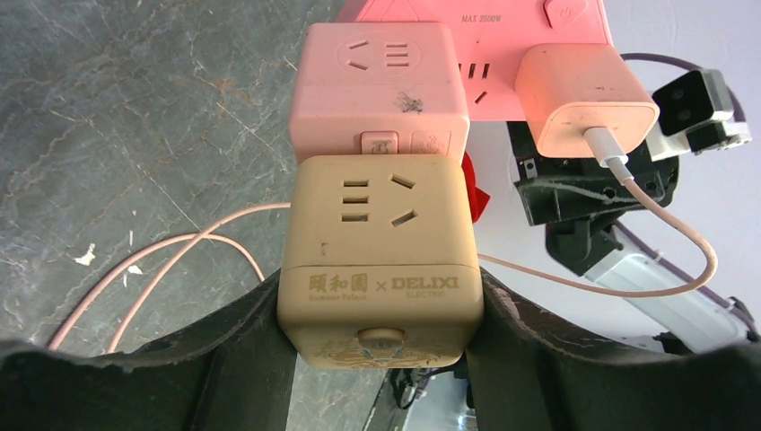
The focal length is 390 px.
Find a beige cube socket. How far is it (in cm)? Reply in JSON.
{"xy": [380, 243], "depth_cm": 10.7}
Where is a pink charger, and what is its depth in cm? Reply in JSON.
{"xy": [584, 100], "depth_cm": 14.1}
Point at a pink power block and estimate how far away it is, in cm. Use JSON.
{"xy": [489, 85], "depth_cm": 17.8}
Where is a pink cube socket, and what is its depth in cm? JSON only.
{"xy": [380, 85], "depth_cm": 12.5}
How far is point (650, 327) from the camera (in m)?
0.74
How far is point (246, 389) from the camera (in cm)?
7.7
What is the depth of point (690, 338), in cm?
44.9
